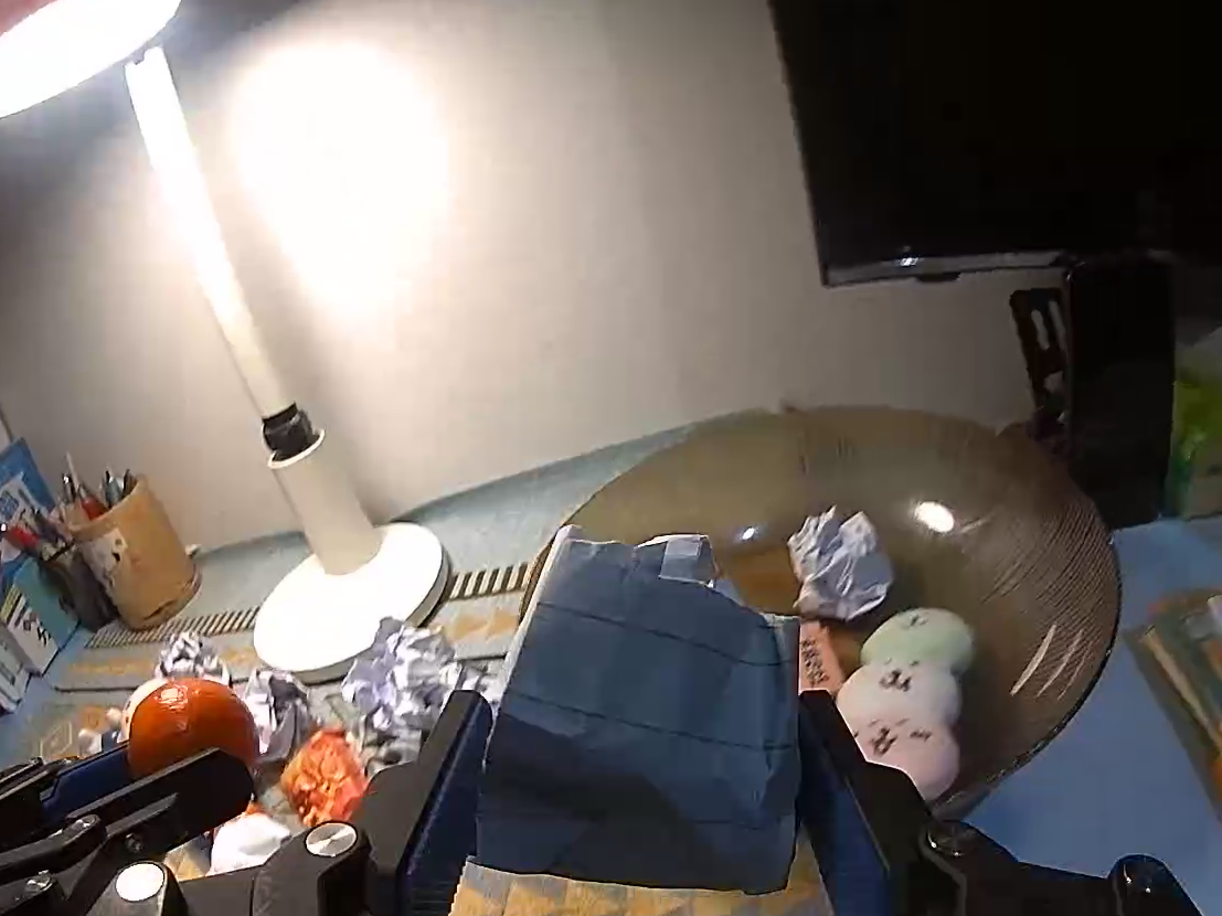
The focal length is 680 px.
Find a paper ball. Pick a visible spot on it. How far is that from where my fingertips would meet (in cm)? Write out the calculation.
Where the fingertips would meet: pixel (639, 720), depth ≈ 12.9 cm
Paper ball: pixel (840, 565), depth ≈ 32.7 cm
Forward = object depth - fingertip depth = 32.7 - 12.9 = 19.8 cm
Right of the fingertips ≈ 10.2 cm
Down from the fingertips ≈ -2.0 cm
Distance = √(forward² + right² + down²) = √(19.8² + 10.2² + (-2.0)²) = 22.4 cm
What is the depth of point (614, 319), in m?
0.439
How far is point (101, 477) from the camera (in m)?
0.533
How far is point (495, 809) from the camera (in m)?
0.098
